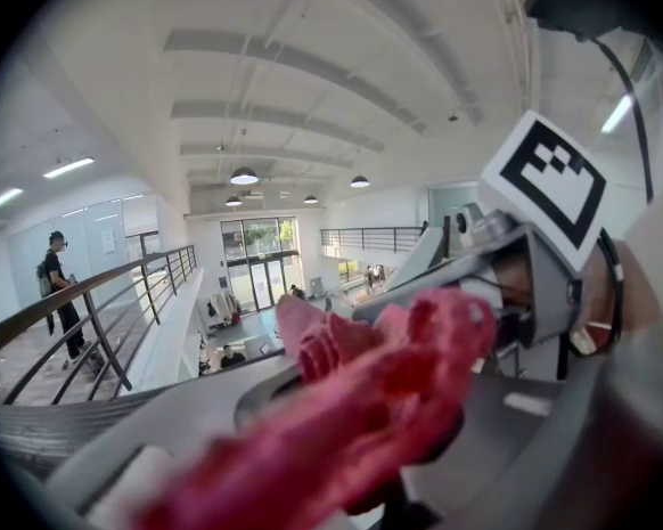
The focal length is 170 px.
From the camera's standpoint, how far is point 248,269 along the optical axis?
6.98m

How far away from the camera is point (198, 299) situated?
18.443ft

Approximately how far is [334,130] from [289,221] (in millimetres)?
4828

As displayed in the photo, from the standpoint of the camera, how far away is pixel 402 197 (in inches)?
186.35

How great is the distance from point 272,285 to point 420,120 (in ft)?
26.16

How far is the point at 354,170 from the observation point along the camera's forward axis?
5.75m

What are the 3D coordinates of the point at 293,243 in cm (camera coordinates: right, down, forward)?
(-181.8, -103.1, 801.4)

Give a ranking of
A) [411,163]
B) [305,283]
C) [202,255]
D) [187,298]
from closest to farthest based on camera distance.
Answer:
[187,298], [411,163], [202,255], [305,283]

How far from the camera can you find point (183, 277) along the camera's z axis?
3.47 m

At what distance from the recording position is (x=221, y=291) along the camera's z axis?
6.20 metres

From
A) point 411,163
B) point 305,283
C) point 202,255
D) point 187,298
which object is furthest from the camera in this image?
point 305,283

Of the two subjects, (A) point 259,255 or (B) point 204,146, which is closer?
(B) point 204,146

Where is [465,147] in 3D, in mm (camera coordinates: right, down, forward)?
(3066, -2741, 2815)

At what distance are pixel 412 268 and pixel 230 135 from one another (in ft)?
16.11

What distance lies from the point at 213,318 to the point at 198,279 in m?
2.40

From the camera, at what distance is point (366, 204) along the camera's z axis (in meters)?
5.93

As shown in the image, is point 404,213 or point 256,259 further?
point 256,259

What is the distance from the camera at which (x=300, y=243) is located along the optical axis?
312.95 inches

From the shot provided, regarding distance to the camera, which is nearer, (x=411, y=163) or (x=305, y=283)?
(x=411, y=163)

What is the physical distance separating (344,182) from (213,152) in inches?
180.52

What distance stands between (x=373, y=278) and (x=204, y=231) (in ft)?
24.52

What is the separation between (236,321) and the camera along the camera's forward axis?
6385 mm

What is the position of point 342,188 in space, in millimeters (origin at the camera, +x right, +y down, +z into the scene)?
(415, -3067, 6494)
